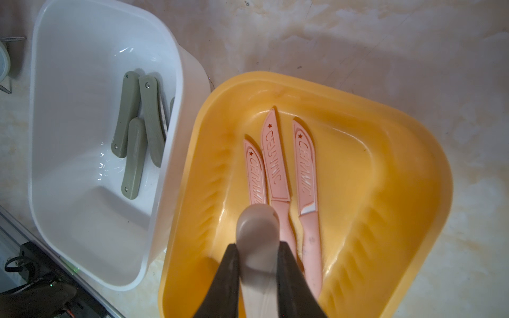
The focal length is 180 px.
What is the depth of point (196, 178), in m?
0.159
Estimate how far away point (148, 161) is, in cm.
23.3
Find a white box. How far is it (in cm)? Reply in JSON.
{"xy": [83, 220], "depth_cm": 22.4}
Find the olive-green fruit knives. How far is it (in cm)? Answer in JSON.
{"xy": [132, 157], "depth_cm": 23.1}
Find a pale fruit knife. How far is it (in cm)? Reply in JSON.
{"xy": [257, 222], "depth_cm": 9.0}
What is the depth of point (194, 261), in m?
0.203
